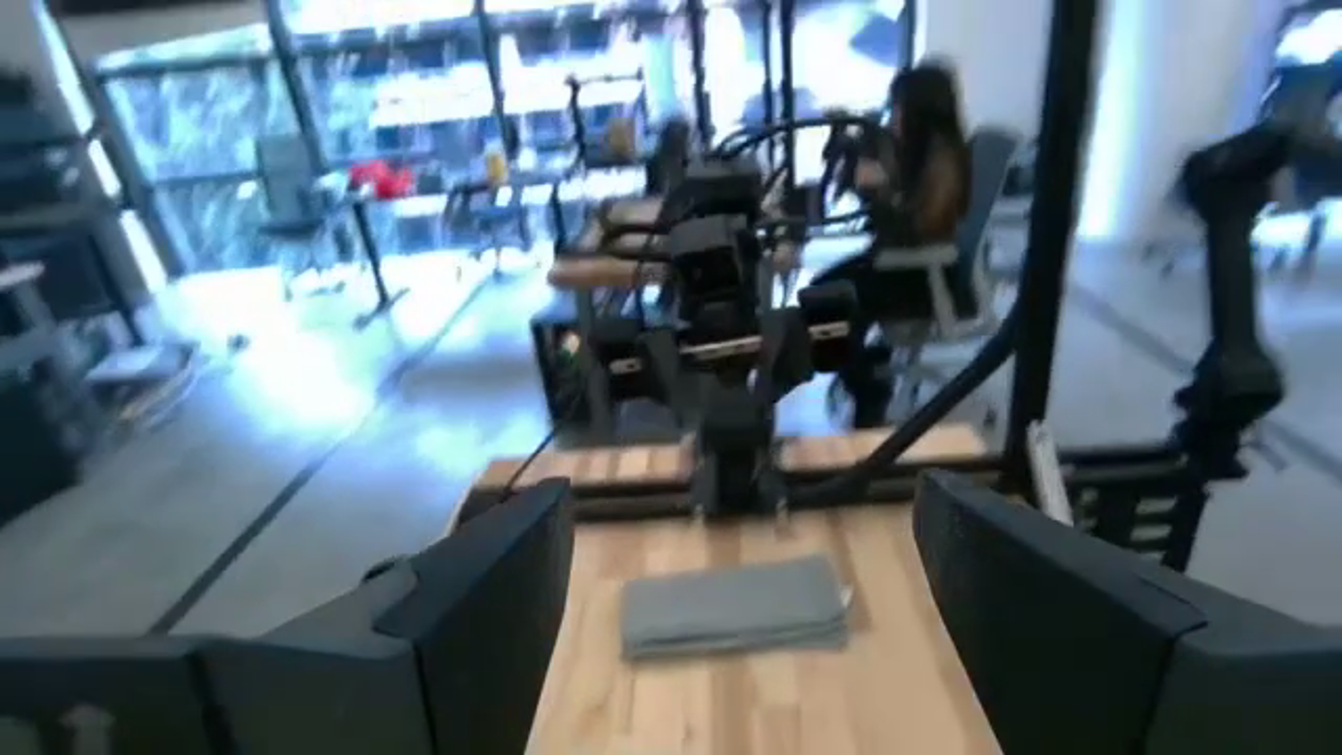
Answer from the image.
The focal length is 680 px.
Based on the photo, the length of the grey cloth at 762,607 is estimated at 23.7cm.
